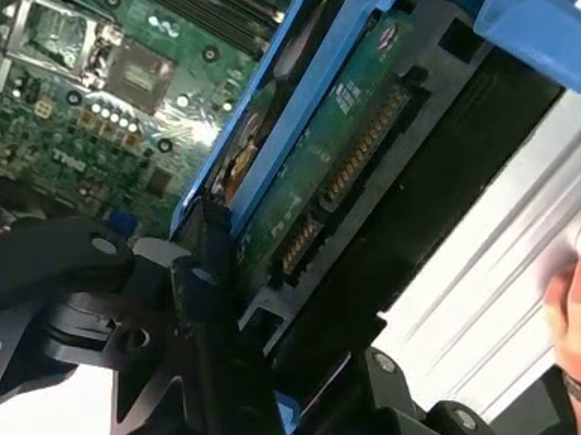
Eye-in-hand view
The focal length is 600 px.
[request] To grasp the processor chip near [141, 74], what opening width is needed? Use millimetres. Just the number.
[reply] 42
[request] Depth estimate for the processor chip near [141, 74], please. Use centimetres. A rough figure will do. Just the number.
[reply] 42
